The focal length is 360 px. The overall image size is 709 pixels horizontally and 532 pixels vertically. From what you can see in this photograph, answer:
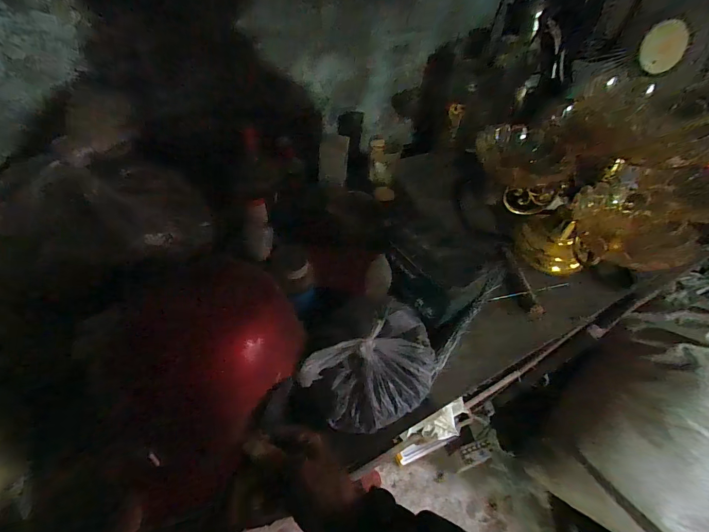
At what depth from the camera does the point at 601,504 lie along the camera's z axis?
104.4 cm

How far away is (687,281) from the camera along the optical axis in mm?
939

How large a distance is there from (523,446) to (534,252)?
2.942 ft

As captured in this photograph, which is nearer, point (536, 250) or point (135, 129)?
point (135, 129)

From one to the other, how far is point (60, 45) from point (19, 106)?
9.6 centimetres

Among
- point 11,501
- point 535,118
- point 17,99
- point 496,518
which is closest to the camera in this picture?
point 11,501

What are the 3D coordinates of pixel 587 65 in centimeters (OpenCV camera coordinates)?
(49.4, -42.4, 75.3)

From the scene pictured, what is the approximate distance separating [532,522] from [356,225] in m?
1.185

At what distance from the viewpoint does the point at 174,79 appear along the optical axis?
54.6cm

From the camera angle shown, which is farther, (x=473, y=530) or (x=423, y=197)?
(x=473, y=530)

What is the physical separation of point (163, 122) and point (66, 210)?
0.190m

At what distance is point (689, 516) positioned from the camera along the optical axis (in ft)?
3.013

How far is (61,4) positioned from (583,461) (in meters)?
1.491

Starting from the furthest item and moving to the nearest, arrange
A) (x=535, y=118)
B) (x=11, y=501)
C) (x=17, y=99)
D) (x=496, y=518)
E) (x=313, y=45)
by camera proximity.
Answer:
(x=496, y=518)
(x=535, y=118)
(x=313, y=45)
(x=17, y=99)
(x=11, y=501)

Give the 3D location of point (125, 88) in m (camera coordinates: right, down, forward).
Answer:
(-0.325, -0.252, 0.510)

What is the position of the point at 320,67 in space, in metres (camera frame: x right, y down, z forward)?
(-0.065, -0.385, 0.692)

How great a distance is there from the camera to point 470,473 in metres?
1.204

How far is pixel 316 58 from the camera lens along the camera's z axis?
2.236 ft

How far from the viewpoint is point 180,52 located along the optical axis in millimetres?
543

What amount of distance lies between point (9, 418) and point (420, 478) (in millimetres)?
1169

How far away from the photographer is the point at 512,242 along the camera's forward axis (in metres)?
0.705

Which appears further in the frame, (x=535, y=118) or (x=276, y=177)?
(x=535, y=118)

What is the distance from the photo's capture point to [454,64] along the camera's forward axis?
869 mm
